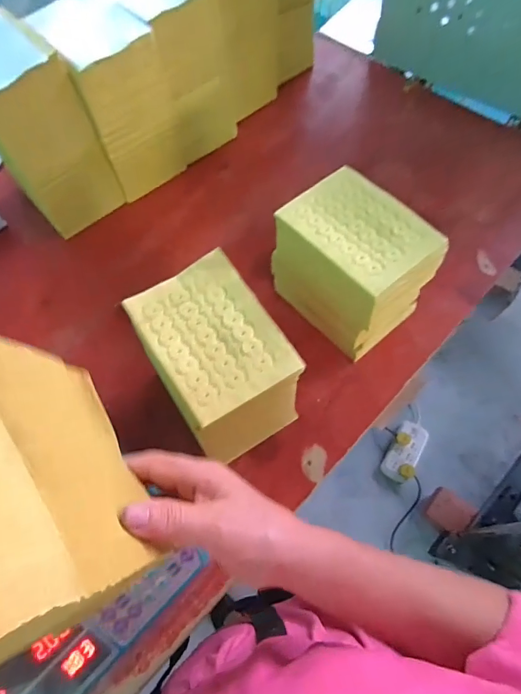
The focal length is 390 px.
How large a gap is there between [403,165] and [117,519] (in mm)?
749

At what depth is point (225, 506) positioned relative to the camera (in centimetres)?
24.7

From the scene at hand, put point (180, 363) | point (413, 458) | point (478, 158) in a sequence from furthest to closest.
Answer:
point (413, 458) > point (478, 158) > point (180, 363)

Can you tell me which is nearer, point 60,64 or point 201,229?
point 60,64

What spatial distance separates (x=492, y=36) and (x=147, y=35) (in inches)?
23.12

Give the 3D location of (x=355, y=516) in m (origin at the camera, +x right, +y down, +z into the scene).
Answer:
(0.301, 0.552, 1.238)

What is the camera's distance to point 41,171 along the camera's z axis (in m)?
0.55

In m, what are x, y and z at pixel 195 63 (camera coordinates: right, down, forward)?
(-0.098, -0.411, 0.608)

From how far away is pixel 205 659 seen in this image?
1.209 feet

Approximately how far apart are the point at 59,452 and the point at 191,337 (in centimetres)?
19.1

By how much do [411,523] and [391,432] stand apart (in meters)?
0.30

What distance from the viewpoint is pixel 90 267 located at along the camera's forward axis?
623 millimetres

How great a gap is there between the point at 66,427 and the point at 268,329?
0.21 meters

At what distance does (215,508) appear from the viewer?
243 mm

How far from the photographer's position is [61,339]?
55.6 centimetres

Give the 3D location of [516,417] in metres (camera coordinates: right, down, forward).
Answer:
(0.894, 0.257, 1.408)

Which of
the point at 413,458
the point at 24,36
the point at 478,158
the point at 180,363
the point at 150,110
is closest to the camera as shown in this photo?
the point at 180,363

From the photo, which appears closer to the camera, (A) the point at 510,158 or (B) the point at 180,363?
(B) the point at 180,363

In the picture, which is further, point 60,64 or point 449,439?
point 449,439

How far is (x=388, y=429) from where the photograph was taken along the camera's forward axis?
4.469 ft

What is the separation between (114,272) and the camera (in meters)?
0.62

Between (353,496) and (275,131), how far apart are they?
105.3cm

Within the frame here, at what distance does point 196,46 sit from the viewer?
0.59 m
